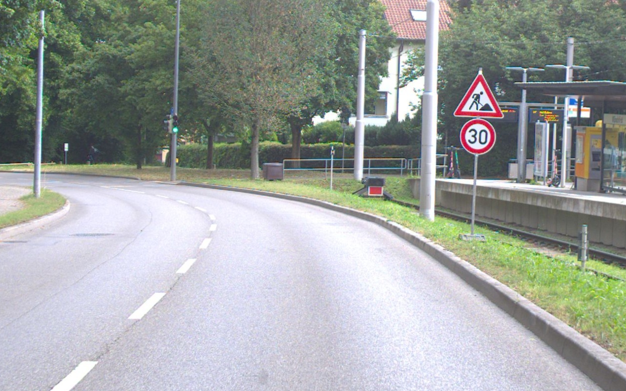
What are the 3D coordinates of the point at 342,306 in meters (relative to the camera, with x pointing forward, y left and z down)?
(16.86, -0.29, 1.09)

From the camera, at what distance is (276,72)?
71383 mm

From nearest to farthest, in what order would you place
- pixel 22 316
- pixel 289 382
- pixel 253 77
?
pixel 289 382 < pixel 22 316 < pixel 253 77

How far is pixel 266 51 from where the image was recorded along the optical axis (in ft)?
233

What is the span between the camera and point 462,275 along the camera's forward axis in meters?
20.9

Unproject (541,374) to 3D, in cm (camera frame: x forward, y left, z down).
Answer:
(1160, -156, 122)

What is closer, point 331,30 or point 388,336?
point 388,336

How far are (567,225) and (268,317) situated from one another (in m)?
31.4

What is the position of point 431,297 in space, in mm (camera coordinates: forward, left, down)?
(17858, -1251, 1067)

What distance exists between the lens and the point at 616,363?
36.6 feet

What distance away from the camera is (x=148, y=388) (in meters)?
10.9

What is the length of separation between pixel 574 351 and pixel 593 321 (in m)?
1.05

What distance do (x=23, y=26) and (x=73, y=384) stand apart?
32724mm

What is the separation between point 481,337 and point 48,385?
4.23 m

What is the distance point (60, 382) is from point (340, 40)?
2396 inches

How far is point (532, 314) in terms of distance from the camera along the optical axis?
15.1 m

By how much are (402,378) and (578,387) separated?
1254mm

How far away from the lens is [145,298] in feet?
57.2

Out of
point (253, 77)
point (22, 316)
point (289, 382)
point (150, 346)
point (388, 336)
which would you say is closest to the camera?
point (289, 382)

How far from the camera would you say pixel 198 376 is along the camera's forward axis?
11.5m

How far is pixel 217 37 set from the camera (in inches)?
2862

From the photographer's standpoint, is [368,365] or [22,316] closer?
[368,365]

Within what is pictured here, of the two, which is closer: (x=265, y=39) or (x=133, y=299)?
(x=133, y=299)
